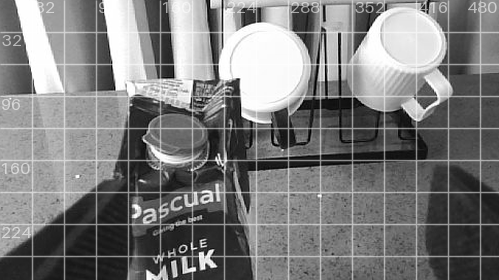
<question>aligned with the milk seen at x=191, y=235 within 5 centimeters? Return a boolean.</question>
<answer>false</answer>
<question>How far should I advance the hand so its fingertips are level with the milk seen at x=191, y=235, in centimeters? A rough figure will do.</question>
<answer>12 centimeters</answer>
